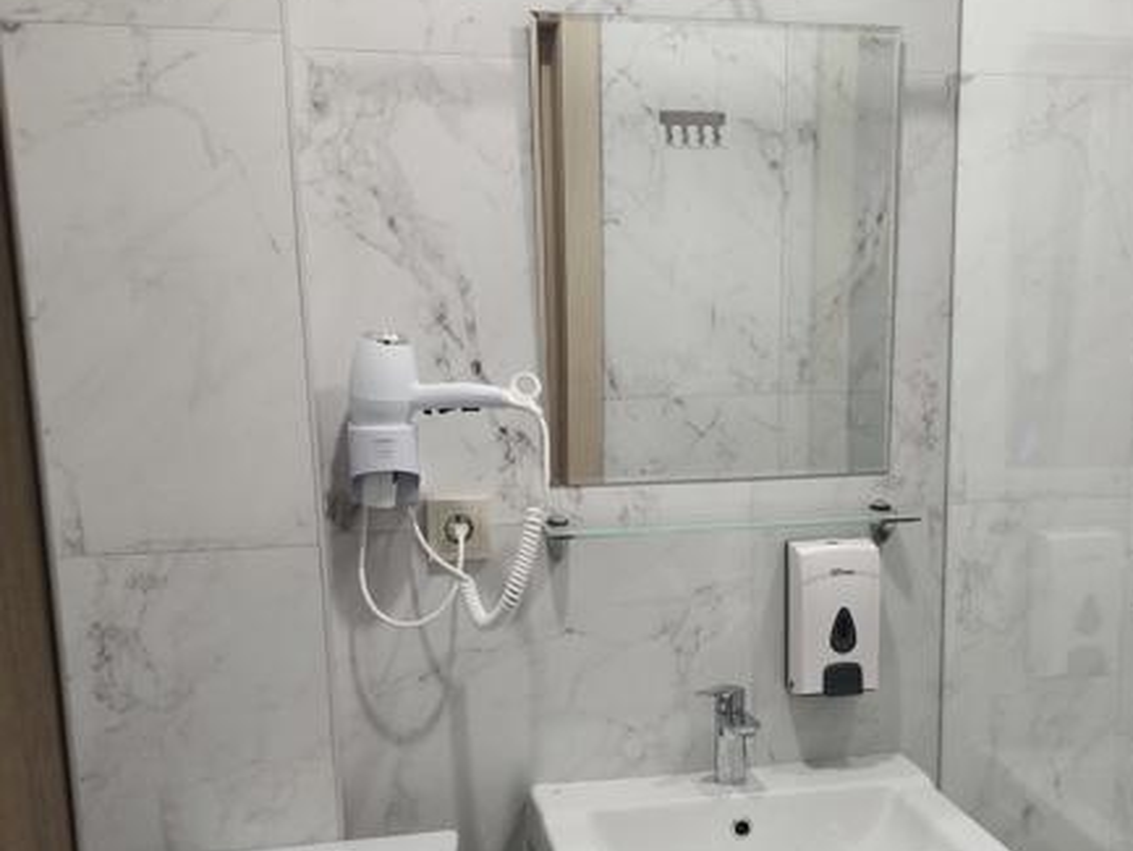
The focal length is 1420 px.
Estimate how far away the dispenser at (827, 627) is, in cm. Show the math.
Opposite edges: (833, 538), (833, 698)
Real size ≈ 22.7 cm
Size in pixels = 698 - 538 = 160 px
Distance from the camera = focal length · real size / size in pixels = 1420 · 22.7 / 160 = 201.5 cm
